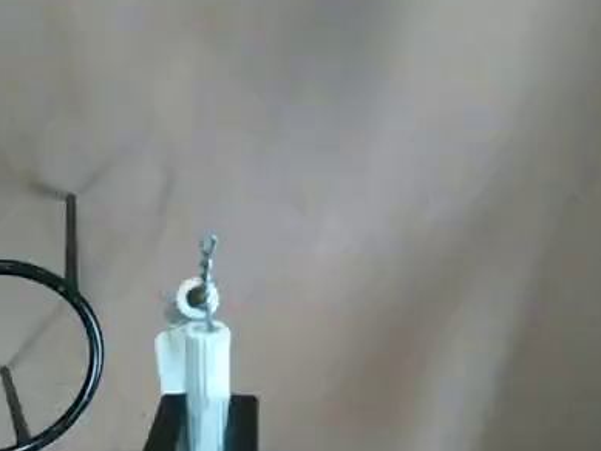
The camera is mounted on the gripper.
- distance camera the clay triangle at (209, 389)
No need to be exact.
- 6 inches
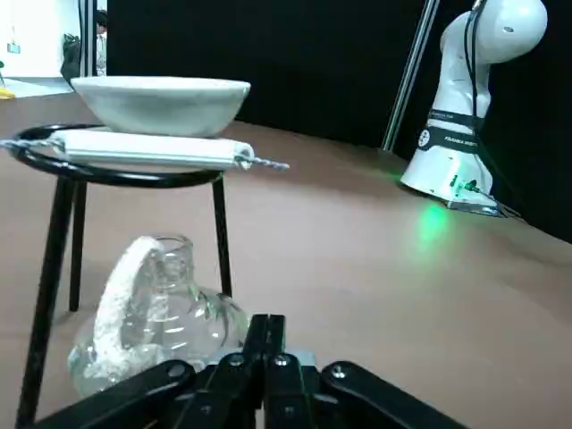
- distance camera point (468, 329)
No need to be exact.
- 12 inches
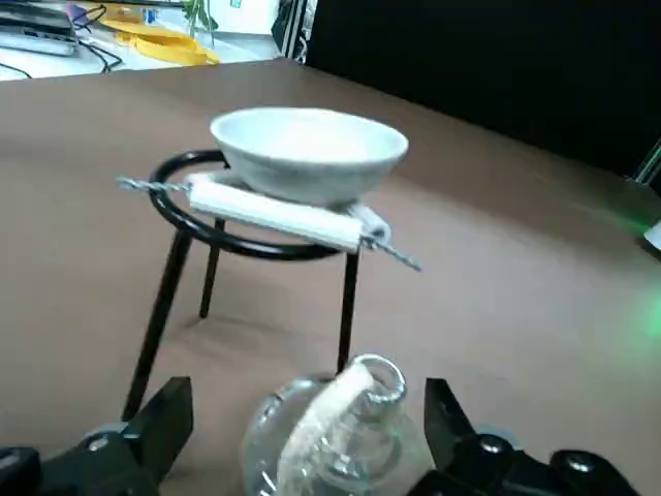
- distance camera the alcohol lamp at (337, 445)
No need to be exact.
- 5 inches
